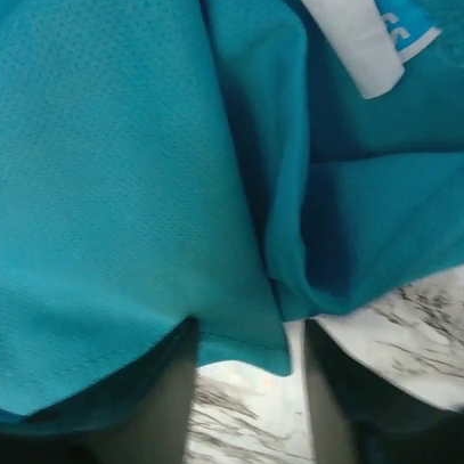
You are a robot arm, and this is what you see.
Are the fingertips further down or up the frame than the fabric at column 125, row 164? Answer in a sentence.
In the frame, the fingertips appear further down.
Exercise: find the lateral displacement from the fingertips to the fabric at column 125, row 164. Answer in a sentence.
Measured left/right from the fingertips, the fabric sits 25 mm to the left.
